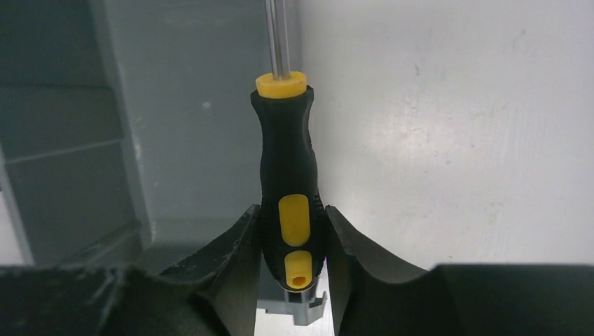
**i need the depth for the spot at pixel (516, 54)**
32.4 centimetres from the camera.

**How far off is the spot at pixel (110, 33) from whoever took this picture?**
That's 39.3 centimetres.

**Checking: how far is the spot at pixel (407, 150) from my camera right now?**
The camera is 36.8 centimetres from the spot at pixel (407, 150).

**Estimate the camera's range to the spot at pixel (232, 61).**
The camera is 37.5 centimetres from the spot at pixel (232, 61).

